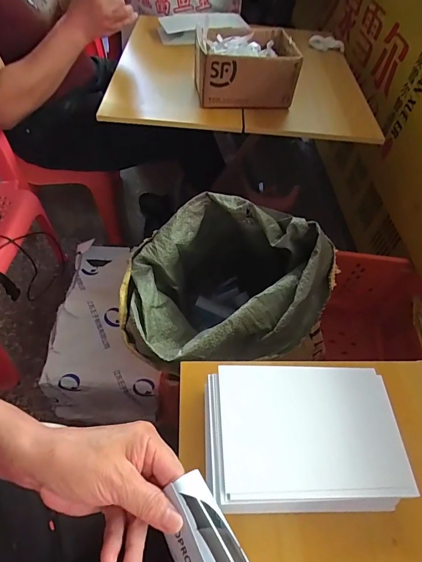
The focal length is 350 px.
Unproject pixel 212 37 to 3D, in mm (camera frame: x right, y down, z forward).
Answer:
(4, -557, 804)

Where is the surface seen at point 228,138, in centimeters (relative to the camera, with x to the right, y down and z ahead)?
(4.2, -34.5, 85.0)

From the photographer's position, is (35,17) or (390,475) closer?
(390,475)

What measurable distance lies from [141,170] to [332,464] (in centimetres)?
128.3

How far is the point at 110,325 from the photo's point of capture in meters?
0.81

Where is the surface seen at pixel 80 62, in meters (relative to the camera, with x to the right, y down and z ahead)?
(-0.323, -0.542, 0.873)

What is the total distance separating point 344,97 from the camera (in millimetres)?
1184

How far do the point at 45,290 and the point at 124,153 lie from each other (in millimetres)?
534

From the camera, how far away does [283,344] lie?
56.4 cm

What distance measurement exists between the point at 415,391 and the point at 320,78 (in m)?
1.07

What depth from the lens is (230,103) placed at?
2.548 ft

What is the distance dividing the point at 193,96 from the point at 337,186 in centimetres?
91.1

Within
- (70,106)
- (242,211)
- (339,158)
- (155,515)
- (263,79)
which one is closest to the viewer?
(155,515)

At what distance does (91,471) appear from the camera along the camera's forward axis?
0.25 meters

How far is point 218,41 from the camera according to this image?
2.531 ft

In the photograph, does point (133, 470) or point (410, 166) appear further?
point (410, 166)

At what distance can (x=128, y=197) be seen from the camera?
146.3cm

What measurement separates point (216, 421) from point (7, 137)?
0.81 metres

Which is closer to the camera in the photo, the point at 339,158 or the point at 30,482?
the point at 30,482

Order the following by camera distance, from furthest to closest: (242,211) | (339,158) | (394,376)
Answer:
(339,158)
(242,211)
(394,376)

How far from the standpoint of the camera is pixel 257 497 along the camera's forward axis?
315 mm

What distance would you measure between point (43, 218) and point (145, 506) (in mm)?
914

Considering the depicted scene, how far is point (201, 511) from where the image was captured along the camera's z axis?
25.6cm
